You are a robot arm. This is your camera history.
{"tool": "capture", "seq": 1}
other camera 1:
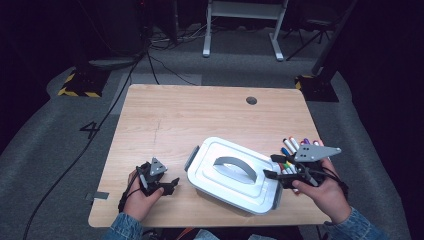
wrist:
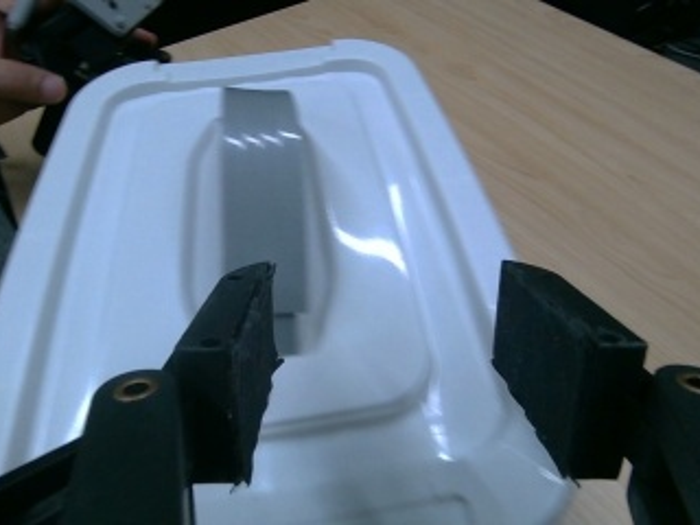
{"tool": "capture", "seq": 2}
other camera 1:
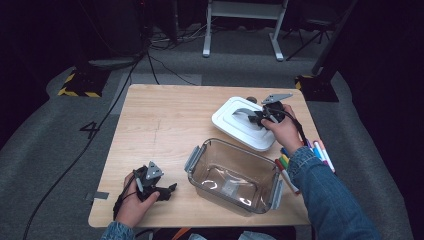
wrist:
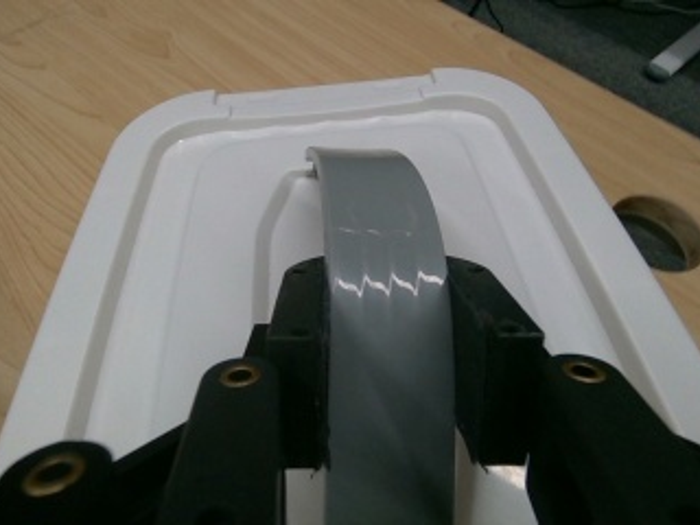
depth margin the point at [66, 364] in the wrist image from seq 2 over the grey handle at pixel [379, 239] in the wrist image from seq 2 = 81 mm.
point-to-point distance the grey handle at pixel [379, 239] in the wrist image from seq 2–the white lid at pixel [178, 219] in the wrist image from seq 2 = 159 mm.
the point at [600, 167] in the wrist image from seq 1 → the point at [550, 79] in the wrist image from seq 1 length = 129 mm.
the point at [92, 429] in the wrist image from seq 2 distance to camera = 178 mm.
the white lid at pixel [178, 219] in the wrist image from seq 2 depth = 233 mm.
